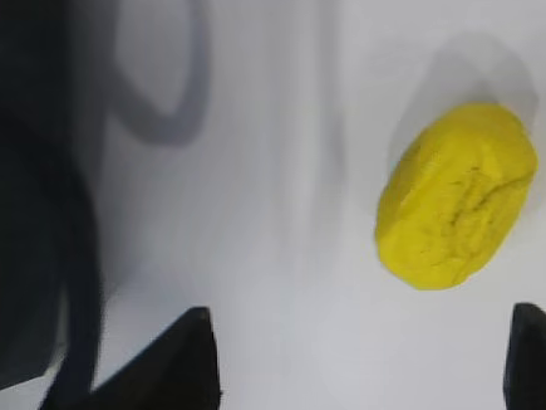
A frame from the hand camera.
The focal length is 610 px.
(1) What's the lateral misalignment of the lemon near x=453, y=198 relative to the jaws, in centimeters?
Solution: Approximately 3.6 centimeters to the right.
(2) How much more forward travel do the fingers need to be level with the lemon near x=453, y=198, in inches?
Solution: The lemon near x=453, y=198 is 3.9 inches ahead.
